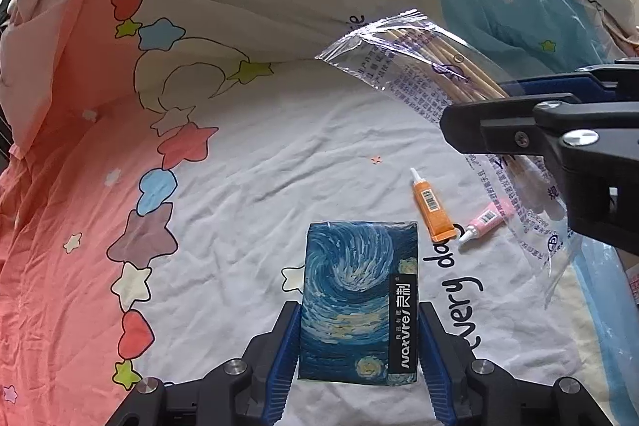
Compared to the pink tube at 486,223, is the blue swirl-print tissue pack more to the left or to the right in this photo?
Left

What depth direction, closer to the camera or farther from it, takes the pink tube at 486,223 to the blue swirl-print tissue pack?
Closer

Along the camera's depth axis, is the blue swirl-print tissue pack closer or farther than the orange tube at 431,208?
Closer

